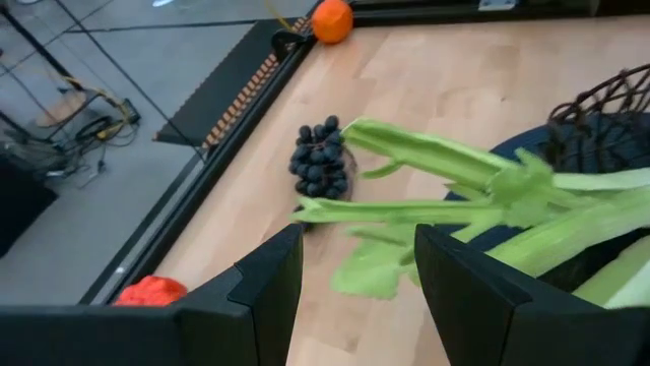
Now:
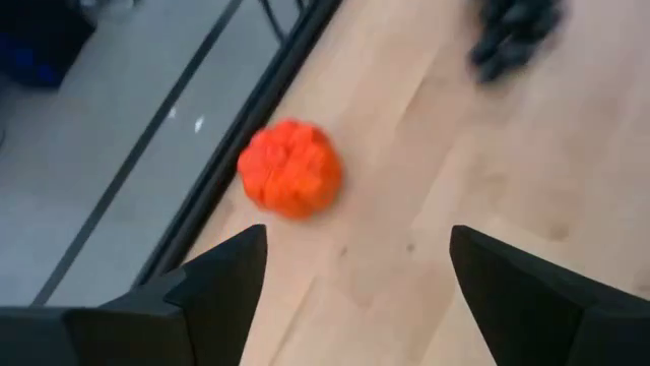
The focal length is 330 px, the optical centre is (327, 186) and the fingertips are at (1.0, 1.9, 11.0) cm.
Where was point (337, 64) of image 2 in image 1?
[208, 228]
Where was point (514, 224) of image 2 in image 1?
[324, 342]
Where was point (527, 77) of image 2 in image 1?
[331, 230]
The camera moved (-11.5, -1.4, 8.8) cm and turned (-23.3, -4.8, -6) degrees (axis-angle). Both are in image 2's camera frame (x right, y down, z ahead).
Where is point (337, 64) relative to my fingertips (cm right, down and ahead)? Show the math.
Match in image 1: (208, 228)
Lens distortion: small
With the camera's turn undone = (208, 228) rotated by (23.3, 4.8, 6) degrees = (238, 80)
Shift in x = 238 − 337 = -99 px
Pixels from centre = 238 − 327 = -89 px
Depth = (focal length × move right − pixels from centre × move ahead) ÷ shift = (330 × (-11.5) − (-89) × 8.8) ÷ (-99) = (-3795 − (-783.2)) ÷ (-99) = -3011.8 ÷ (-99) = 30.4 cm
Right of the camera = (x − centre x) × depth ÷ focal length = (337 − 327) × 30.4 ÷ 330 = 0.9 cm
Down from the camera = (y − centre y) × depth ÷ focal length = (64 − 186) × 30.4 ÷ 330 = -11.2 cm
Offset = (right, down, depth) − fingertips = (0.9, -11.2, 30.4) − (1.0, 1.9, 11.0) = (-0.1, -13.1, 19.4) cm
Between the fingers? no
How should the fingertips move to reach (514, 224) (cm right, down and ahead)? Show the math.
Match in image 1: (324, 342)
Lens distortion: small
With the camera's turn undone = (324, 342) rotated by (23.3, 4.8, 6) degrees = (343, 198)
Shift in x = 343 − 514 = -171 px
Pixels from centre = 343 − 327 = 16 px
Depth = (focal length × move right − pixels from centre × move ahead) ÷ shift = (330 × (-11.5) − 16 × 8.8) ÷ (-171) = (-3795 − 140.8) ÷ (-171) = -3935.8 ÷ (-171) = 23.0 cm
Right of the camera = (x − centre x) × depth ÷ focal length = (514 − 327) × 23.0 ÷ 330 = 13.0 cm
Down from the camera = (y − centre y) × depth ÷ focal length = (224 − 186) × 23.0 ÷ 330 = 2.6 cm
Offset = (right, down, depth) − fingertips = (13.0, 2.6, 23.0) − (1.0, 1.9, 11.0) = (12.0, 0.7, 12.0) cm
Between the fingers? no
